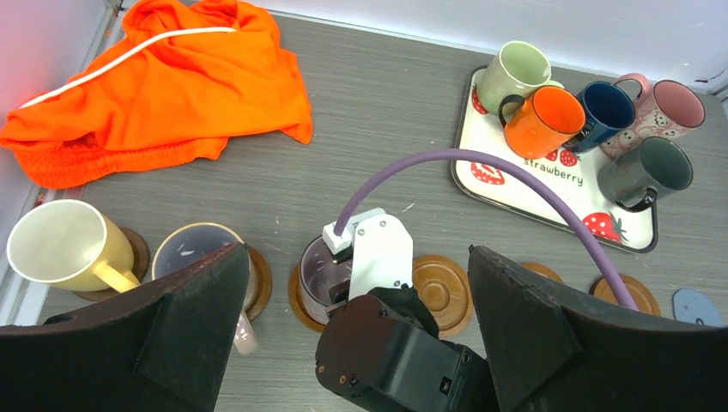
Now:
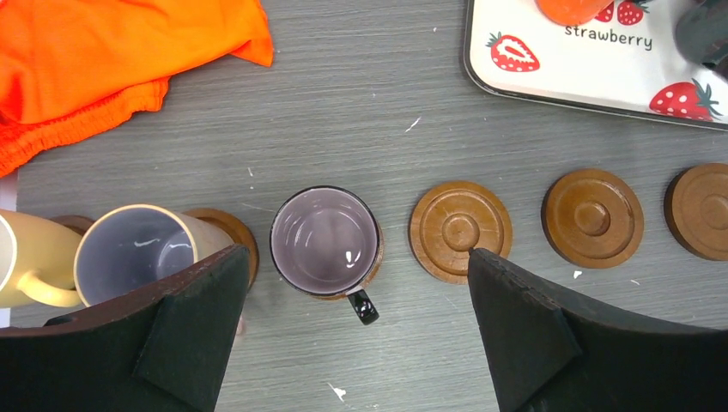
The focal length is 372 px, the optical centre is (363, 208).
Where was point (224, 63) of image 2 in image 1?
[273, 135]
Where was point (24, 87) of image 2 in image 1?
[114, 123]
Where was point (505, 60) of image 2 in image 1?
[480, 173]
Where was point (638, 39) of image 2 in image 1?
[573, 177]
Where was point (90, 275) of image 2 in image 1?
[161, 270]
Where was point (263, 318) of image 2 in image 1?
[266, 341]
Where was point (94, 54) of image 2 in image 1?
[180, 110]
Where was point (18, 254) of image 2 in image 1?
[104, 245]
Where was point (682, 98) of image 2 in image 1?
[602, 224]
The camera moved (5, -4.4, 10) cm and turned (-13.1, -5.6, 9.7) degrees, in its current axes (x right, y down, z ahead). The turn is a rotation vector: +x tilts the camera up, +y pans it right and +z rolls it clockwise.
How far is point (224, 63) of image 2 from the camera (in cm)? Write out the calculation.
Same point in image 1: (273, 135)
Lens distortion: small
With the camera's turn undone = (273, 135) rotated by (13.1, 5.6, -9.7) degrees = (287, 58)
Parallax in x = 287 − 224 = 63 px
Pixels from centre = 287 − 363 = -76 px
Depth = (focal length × move right − pixels from centre × move ahead) ÷ parallax = (372 × 5 − (-76) × 10) ÷ 63 = (1860 − (-760)) ÷ 63 = 2620 ÷ 63 = 41.6 cm
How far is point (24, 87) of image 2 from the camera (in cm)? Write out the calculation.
Same point in image 1: (114, 123)
Lens distortion: small
With the camera's turn undone = (114, 123) rotated by (13.1, 5.6, -9.7) degrees = (132, 78)
Parallax in x = 132 − 24 = 108 px
Pixels from centre = 132 − 363 = -231 px
Depth = (focal length × move right − pixels from centre × move ahead) ÷ parallax = (372 × 5 − (-231) × 10) ÷ 108 = (1860 − (-2310)) ÷ 108 = 4170 ÷ 108 = 38.6 cm
